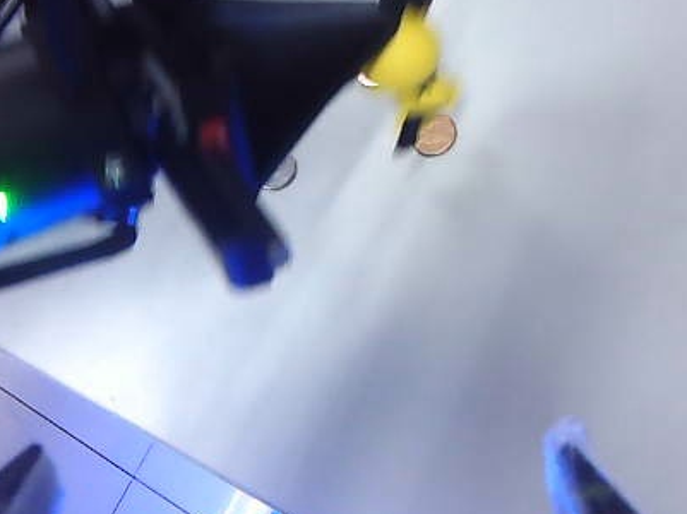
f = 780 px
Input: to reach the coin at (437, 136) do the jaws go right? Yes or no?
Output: yes
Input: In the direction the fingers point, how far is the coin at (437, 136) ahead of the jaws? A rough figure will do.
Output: 0.22m
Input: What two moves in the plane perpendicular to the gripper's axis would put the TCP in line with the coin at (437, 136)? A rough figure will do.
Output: right by 0.03m, down by 0.09m
